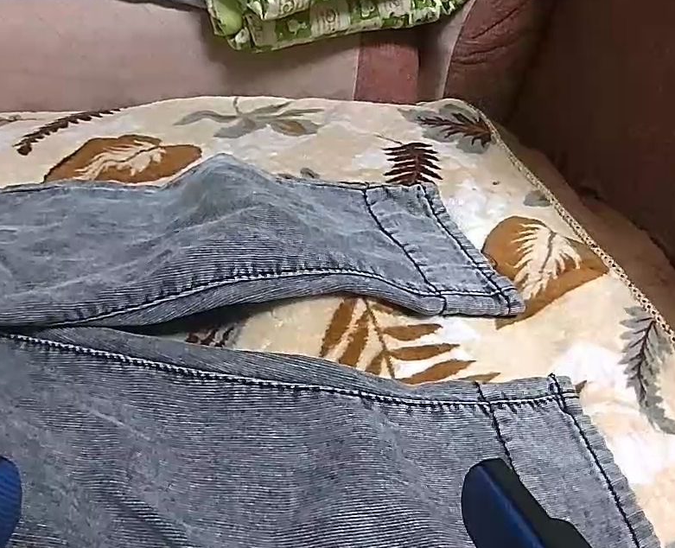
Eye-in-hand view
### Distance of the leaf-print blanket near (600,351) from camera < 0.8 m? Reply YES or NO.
YES

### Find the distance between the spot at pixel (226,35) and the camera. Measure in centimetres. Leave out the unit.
58.6

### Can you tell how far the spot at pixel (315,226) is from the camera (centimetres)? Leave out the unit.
30.4

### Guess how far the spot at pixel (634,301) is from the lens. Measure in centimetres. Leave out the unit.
38.0

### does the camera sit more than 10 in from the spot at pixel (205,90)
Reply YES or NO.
YES

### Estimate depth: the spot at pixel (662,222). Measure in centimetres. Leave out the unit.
48.2

